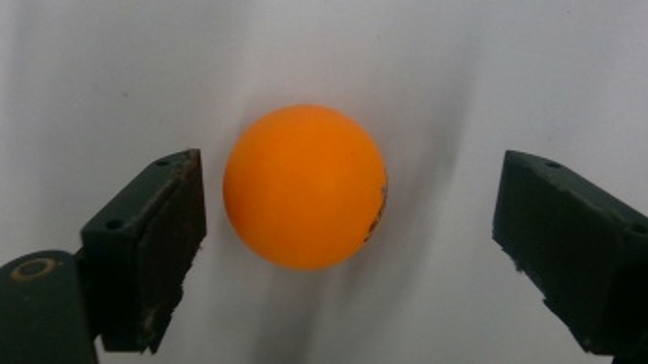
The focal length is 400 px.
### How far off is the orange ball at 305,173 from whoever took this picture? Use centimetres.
~8.8 cm.

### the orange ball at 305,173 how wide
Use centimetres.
~3.8 cm.

